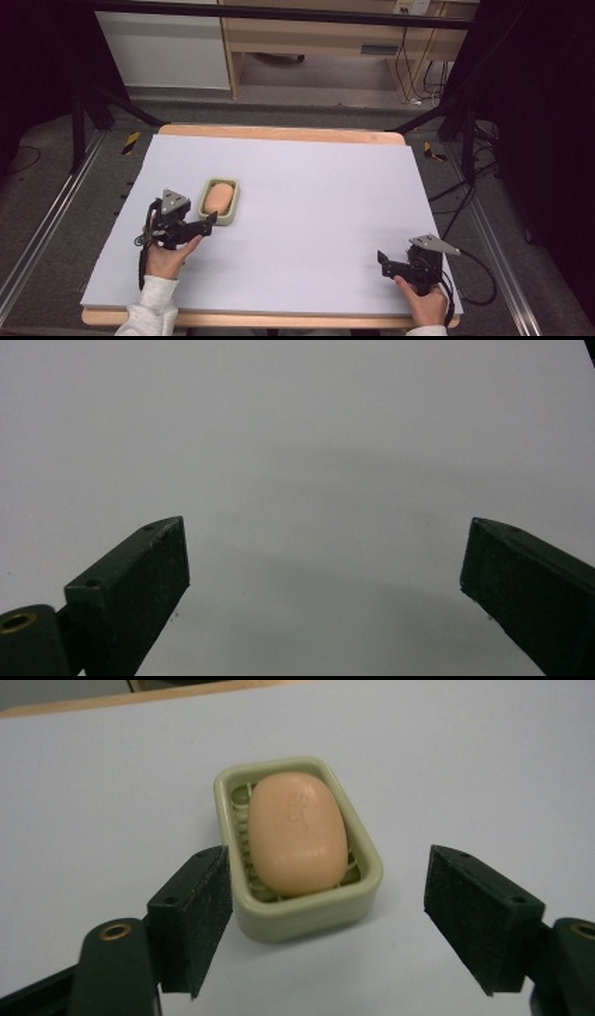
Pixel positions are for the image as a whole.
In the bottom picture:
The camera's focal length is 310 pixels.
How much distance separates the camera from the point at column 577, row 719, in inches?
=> approx. 13.3 in
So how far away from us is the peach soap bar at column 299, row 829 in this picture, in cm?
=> approx. 16.8 cm
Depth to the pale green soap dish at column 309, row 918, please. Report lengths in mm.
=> approx. 162 mm
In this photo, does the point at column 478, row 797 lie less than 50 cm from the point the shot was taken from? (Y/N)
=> Y
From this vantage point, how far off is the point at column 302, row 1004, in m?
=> approx. 0.155 m
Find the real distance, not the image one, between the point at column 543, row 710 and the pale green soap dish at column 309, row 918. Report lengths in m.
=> approx. 0.383 m
